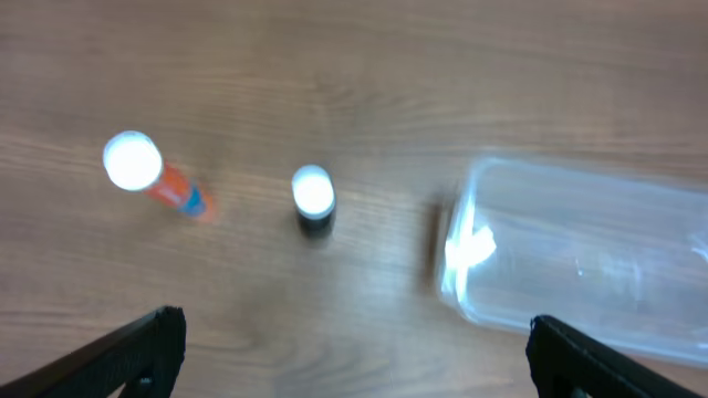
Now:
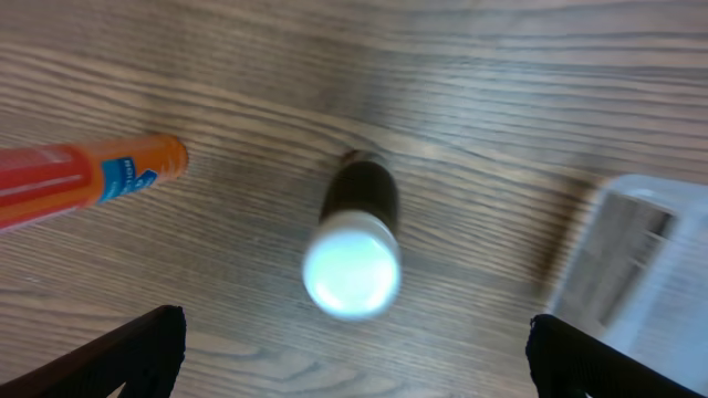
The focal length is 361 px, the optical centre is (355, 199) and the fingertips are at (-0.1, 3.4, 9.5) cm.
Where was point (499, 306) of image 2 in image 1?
[408, 286]
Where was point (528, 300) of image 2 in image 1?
[422, 280]
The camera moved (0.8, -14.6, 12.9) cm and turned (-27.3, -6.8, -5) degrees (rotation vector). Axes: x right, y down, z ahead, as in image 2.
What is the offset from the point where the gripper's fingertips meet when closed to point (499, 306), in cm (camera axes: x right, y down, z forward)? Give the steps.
Match in image 1: (408, 286)
Lens distortion: small
Without the rotation = (408, 286) rotated by (27.3, 6.8, 5) degrees = (453, 117)
Shift in y = 117 − 306 = -189 px
Pixels from centre = 117 − 199 = -82 px
Depth = (focal length × move down − pixels from centre × move ahead) ÷ shift = (361 × (-14.6) − (-82) × 12.9) ÷ (-189) = (-5270.6 − (-1057.8)) ÷ (-189) = -4212.8 ÷ (-189) = 22.3 cm
Right of the camera = (x − centre x) × depth ÷ focal length = (499 − 355) × 22.3 ÷ 361 = 8.9 cm
Down from the camera = (y − centre y) × depth ÷ focal length = (306 − 199) × 22.3 ÷ 361 = 6.6 cm
Offset = (right, down, depth) − fingertips = (8.9, 6.6, 22.3) − (-0.1, 3.4, 9.5) = (9.0, 3.2, 12.8) cm
Would the fingertips close on that exact spot? no
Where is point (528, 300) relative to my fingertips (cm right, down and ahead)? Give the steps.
Match in image 1: (422, 280)
Lens distortion: small
Without the rotation = (422, 280) rotated by (27.3, 6.8, 5) degrees = (469, 112)
Shift in y = 112 − 300 = -188 px
Pixels from centre = 112 − 199 = -87 px
Depth = (focal length × move down − pixels from centre × move ahead) ÷ shift = (361 × (-14.6) − (-87) × 12.9) ÷ (-188) = (-5270.6 − (-1122.3)) ÷ (-188) = -4148.3 ÷ (-188) = 22.1 cm
Right of the camera = (x − centre x) × depth ÷ focal length = (528 − 355) × 22.1 ÷ 361 = 10.6 cm
Down from the camera = (y − centre y) × depth ÷ focal length = (300 − 199) × 22.1 ÷ 361 = 6.2 cm
Offset = (right, down, depth) − fingertips = (10.6, 6.2, 22.1) − (-0.1, 3.4, 9.5) = (10.7, 2.8, 12.6) cm
Would the fingertips close on that exact spot? no
